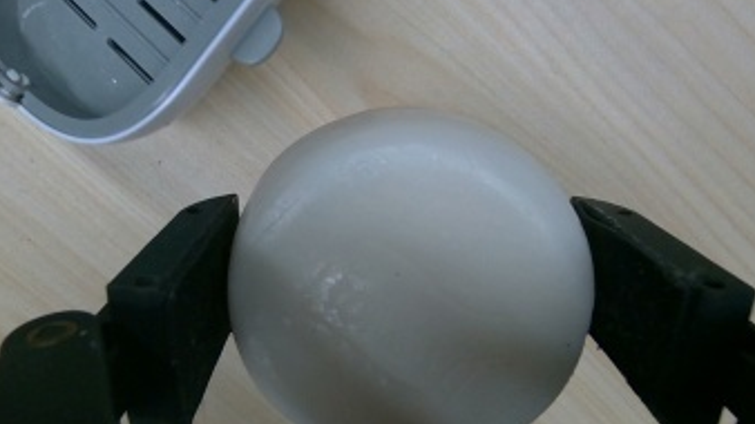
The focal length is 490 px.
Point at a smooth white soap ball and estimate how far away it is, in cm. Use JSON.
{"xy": [412, 259], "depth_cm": 7.2}
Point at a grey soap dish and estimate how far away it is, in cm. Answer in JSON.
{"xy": [103, 18], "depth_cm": 15.6}
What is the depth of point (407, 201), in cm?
7.2
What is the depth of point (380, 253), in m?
0.072
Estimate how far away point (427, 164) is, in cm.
7.2
